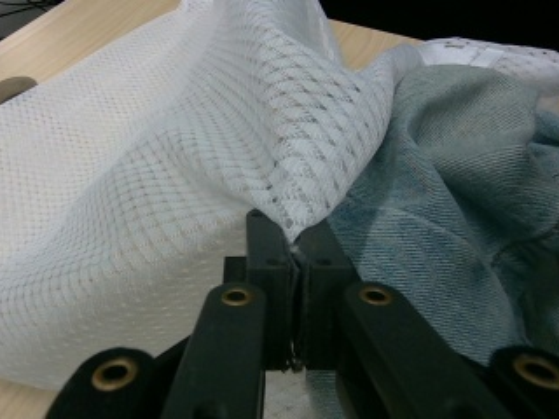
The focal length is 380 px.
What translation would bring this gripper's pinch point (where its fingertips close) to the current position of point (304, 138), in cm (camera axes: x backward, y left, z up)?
(-0.5, -0.7, 2.9)

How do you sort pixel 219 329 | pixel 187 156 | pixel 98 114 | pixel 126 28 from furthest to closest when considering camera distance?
pixel 126 28
pixel 98 114
pixel 187 156
pixel 219 329

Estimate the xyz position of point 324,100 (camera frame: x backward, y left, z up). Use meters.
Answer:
(-0.133, -0.015, 0.038)

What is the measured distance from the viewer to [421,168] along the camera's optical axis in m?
0.148

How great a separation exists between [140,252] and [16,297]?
0.086m

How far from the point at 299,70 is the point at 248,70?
34mm

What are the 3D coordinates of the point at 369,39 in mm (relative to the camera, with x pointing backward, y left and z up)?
(-415, -96, 184)

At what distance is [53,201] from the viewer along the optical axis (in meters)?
0.260

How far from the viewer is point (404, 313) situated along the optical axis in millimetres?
67

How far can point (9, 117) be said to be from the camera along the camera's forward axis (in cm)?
29.9

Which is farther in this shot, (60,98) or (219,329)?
(60,98)

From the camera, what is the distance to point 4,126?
294 millimetres

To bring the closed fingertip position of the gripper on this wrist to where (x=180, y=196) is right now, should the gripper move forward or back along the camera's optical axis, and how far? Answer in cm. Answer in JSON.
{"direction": "forward", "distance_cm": 4.4}

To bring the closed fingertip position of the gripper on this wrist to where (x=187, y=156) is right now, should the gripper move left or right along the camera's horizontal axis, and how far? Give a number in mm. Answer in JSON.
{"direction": "left", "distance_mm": 42}

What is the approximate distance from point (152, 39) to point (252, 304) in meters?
0.365

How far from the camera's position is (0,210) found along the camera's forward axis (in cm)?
25.4

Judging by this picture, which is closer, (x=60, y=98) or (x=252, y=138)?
(x=252, y=138)

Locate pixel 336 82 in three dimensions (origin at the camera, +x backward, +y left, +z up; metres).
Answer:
(-0.141, -0.020, 0.046)

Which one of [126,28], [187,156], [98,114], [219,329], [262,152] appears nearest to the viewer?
[219,329]

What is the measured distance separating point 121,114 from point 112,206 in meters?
0.160

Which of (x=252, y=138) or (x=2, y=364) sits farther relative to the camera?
(x=2, y=364)

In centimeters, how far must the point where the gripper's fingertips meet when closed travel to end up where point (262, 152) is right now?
3.2

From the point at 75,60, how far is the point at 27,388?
321 millimetres

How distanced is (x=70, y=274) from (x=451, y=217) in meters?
0.164

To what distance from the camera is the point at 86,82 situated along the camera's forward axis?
1.078ft

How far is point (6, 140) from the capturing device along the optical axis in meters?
0.287

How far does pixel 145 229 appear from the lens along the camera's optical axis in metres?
0.158
